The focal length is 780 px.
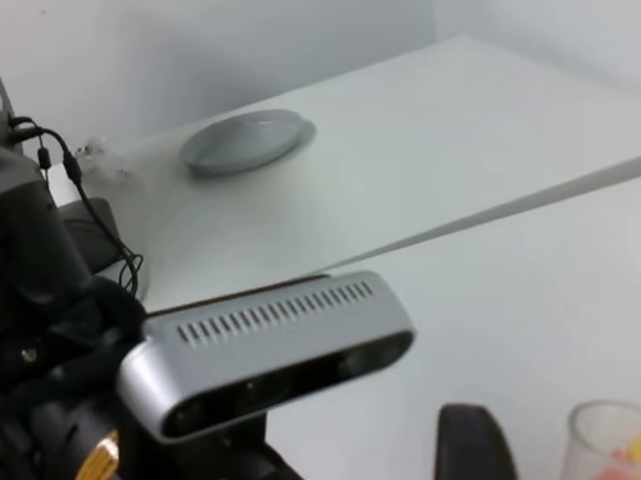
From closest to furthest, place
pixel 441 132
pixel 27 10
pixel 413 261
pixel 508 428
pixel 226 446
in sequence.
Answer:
pixel 226 446 < pixel 508 428 < pixel 413 261 < pixel 441 132 < pixel 27 10

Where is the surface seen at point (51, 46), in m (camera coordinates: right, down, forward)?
(-0.538, -0.387, 1.557)

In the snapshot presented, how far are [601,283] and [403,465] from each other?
9.61 inches

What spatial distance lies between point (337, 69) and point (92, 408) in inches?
58.10

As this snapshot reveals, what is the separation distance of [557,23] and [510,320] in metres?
0.63

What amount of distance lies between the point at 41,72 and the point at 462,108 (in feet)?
3.00

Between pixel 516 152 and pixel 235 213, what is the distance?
1.136 ft

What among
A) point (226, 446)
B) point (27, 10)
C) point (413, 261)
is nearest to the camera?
point (226, 446)

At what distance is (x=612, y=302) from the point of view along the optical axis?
635 mm

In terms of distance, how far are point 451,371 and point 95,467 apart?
40.0cm

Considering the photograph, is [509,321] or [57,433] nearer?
[57,433]

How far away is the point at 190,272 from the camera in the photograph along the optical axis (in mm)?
870

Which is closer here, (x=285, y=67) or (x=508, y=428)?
(x=508, y=428)

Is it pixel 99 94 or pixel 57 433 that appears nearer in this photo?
pixel 57 433

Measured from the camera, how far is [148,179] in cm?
114.7

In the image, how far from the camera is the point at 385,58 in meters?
1.68

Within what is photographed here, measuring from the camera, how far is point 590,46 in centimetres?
105.7

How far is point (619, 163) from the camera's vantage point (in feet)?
2.82

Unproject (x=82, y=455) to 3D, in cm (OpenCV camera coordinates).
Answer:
(-8.0, 7.2, 25.7)

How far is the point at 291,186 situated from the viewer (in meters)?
1.01

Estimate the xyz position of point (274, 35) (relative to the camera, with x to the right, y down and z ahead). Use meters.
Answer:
(-0.094, -0.424, 1.622)

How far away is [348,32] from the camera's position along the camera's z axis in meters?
1.65

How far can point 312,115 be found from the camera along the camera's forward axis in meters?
1.22
